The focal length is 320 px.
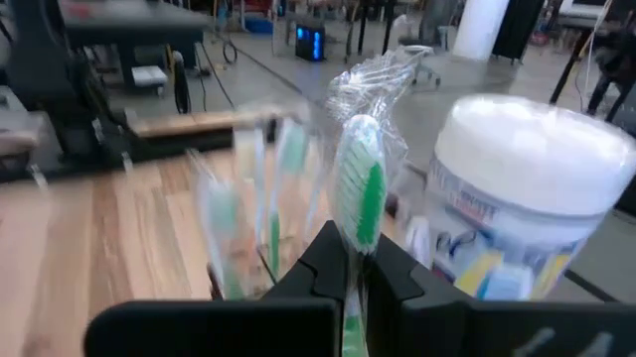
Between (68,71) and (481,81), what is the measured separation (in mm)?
5085

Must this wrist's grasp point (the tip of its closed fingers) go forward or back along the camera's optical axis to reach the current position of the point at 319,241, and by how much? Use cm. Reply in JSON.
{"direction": "back", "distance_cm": 2.1}

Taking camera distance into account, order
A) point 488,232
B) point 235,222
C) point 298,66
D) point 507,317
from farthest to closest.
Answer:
1. point 298,66
2. point 488,232
3. point 235,222
4. point 507,317

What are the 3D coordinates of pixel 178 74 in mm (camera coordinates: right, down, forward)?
(-583, -439, 1342)

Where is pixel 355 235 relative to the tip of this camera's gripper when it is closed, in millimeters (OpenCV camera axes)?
(-1, -4, -27)

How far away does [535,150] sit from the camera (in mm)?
164

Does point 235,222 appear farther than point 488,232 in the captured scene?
No

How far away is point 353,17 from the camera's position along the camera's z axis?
16.596 feet

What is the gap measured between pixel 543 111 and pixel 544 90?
5.292 metres

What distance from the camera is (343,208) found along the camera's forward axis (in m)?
0.084

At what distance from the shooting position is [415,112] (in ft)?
10.902

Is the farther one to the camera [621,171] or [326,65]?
[326,65]

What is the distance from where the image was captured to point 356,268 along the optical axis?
8.5 centimetres

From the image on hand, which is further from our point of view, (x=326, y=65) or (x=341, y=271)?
(x=326, y=65)

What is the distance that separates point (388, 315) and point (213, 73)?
13.585ft

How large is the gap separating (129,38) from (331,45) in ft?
15.683

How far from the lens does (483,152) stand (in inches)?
7.05

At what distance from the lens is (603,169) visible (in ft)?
0.523

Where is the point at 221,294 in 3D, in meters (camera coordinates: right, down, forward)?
(-0.059, 0.070, 0.197)

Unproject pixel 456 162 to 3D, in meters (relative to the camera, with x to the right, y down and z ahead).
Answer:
(0.084, -0.011, 0.195)

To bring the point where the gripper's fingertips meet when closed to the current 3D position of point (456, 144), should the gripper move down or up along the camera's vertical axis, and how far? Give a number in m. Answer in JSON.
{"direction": "up", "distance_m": 0.040}

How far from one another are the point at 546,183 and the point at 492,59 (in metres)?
6.659

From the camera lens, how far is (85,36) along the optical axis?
754mm

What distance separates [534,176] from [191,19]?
100.0cm

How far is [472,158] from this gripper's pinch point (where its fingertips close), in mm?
113

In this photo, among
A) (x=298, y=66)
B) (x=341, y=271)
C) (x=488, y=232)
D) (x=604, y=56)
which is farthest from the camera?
(x=298, y=66)

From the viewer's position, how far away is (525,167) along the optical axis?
16.6 centimetres
